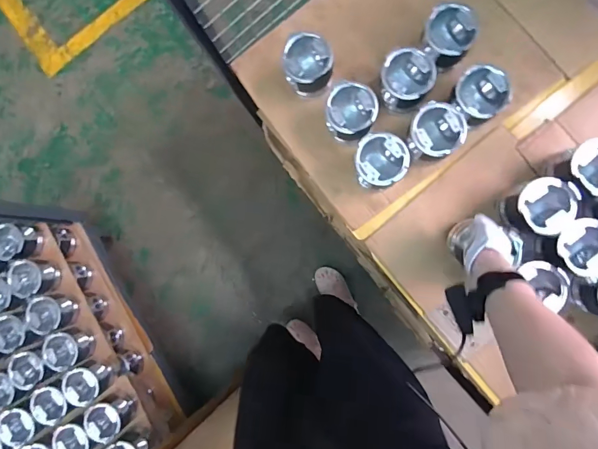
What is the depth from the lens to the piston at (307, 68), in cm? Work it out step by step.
Edge pixels: (307, 32), (307, 96)
Actual size across the view ~ 13.3 cm
Size in the image = 96 - 32 = 64 px
Focal length ~ 380 px
Depth = focal length * actual size / size in the image = 380 * 13.3 / 64 = 79.0 cm
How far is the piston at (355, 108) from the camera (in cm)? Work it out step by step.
Edge pixels: (350, 81), (350, 141)
Actual size across the view ~ 12.0 cm
Size in the image = 141 - 81 = 60 px
Depth = focal length * actual size / size in the image = 380 * 12.0 / 60 = 76.0 cm
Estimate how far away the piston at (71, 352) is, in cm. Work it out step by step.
Edge pixels: (41, 349), (94, 349)
Actual size across the view ~ 14.8 cm
Size in the image = 94 - 41 = 53 px
Depth = focal length * actual size / size in the image = 380 * 14.8 / 53 = 106.1 cm
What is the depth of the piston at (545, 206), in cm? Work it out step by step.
Edge pixels: (499, 206), (580, 206)
Actual size across the view ~ 15.4 cm
Size in the image = 580 - 499 = 81 px
Depth = focal length * actual size / size in the image = 380 * 15.4 / 81 = 72.2 cm
